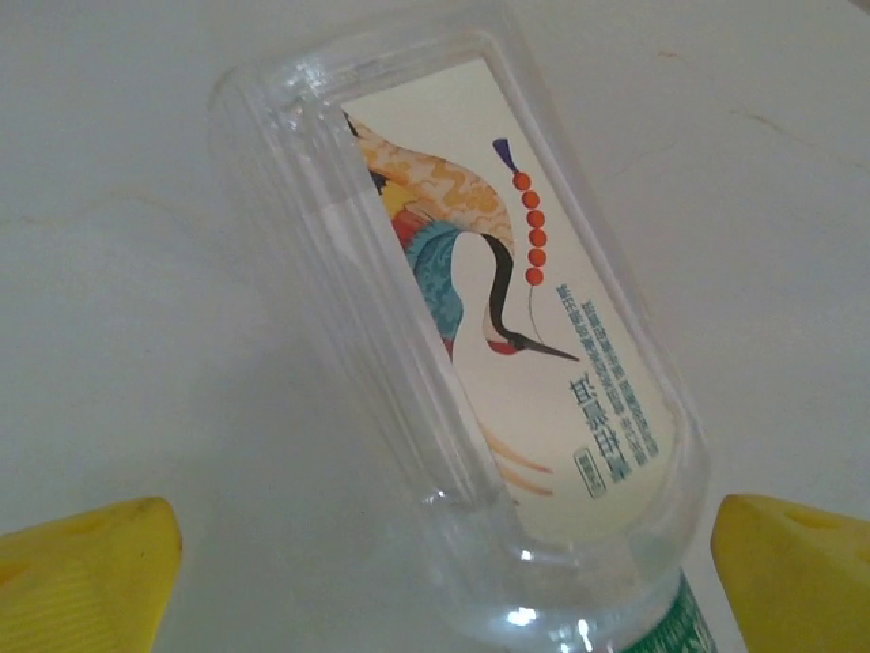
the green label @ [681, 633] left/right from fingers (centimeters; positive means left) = -4.4
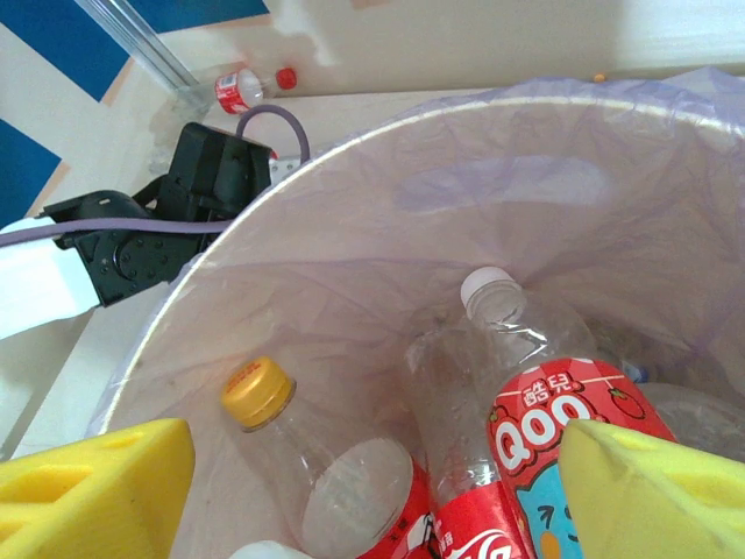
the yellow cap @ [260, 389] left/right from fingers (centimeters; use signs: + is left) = 5.1
